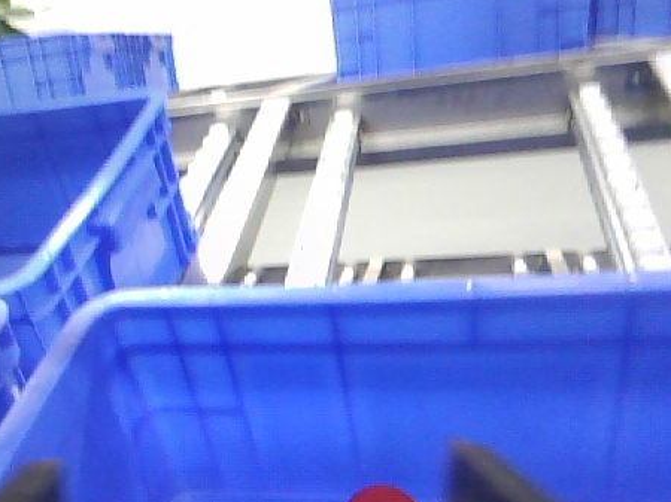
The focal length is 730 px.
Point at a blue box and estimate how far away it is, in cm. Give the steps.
Location: (415, 24)
Edge pixels: (335, 35), (589, 0)
Apparent size = √((589 − 335)² + (35 − 0)²) = 256 px
Physical size ≈ 37.3 cm
Distance from the camera = focal length × physical size ÷ apparent size = 730 × 37.3 ÷ 256 = 106.4 cm
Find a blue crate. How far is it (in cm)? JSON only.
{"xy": [14, 72], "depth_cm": 134.9}
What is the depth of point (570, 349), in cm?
35.2
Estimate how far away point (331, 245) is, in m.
0.687
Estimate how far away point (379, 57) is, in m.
1.175
